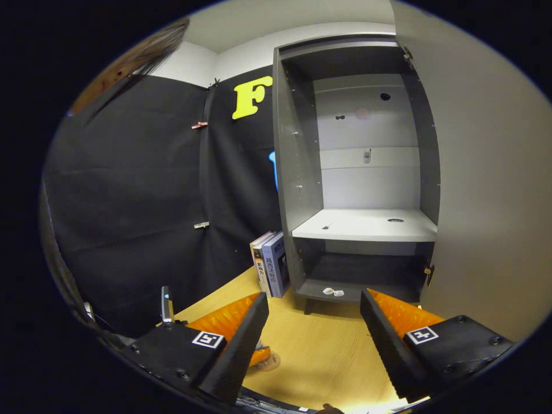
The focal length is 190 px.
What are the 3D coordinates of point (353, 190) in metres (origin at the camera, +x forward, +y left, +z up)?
(0.573, -0.258, 0.066)

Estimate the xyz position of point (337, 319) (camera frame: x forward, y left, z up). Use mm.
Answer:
(434, -165, -385)

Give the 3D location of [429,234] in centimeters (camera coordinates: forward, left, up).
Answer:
(27.4, -30.8, -6.4)

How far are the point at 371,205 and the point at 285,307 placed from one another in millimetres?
492

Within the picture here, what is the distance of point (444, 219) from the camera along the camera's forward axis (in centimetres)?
22.3

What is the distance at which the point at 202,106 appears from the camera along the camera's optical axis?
3.246 feet

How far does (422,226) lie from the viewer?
0.324 m

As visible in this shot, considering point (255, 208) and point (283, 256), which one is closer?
point (283, 256)

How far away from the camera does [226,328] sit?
0.087 m

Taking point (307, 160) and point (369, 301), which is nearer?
point (369, 301)

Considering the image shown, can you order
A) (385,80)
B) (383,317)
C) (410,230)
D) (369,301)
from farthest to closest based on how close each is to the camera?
(385,80), (410,230), (369,301), (383,317)

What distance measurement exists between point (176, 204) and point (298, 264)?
74.0 centimetres

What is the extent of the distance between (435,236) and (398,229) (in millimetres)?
90

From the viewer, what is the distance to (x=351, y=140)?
0.545m

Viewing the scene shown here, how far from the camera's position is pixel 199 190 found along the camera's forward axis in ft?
3.275

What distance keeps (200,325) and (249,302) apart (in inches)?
1.88

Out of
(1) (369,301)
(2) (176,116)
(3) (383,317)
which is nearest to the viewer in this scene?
(3) (383,317)

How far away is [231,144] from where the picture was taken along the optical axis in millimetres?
935

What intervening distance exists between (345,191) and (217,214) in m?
0.722

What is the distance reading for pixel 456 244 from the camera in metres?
0.176

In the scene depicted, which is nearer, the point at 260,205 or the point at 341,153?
the point at 341,153

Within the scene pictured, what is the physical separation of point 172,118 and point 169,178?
404mm

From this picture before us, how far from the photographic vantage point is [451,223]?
0.197m
